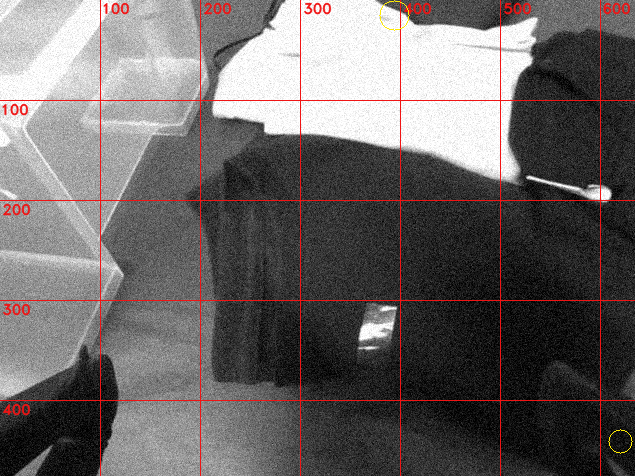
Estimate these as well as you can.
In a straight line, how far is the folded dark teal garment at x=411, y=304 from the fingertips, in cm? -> 7.9 cm
